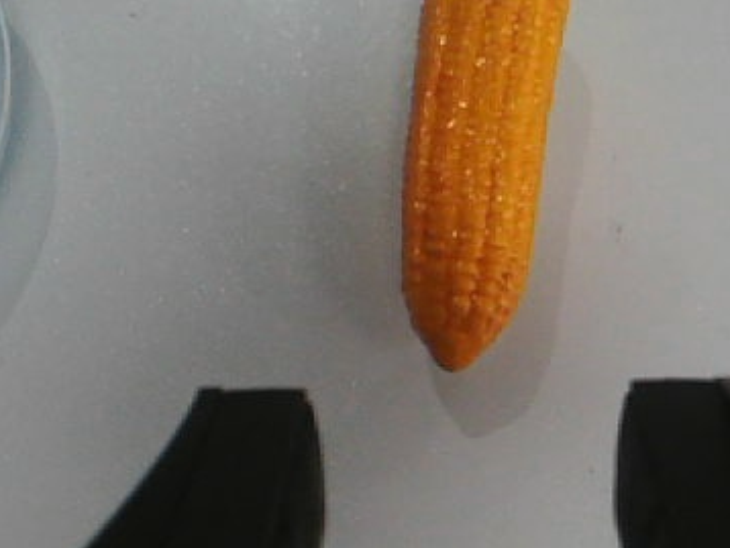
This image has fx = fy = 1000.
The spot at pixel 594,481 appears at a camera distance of 0.300 metres.
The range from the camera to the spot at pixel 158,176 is 0.334 metres.
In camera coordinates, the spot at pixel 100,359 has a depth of 0.322 metres.
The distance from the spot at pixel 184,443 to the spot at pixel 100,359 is 0.228 metres.
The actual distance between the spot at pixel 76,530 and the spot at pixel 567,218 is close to 0.175 metres.
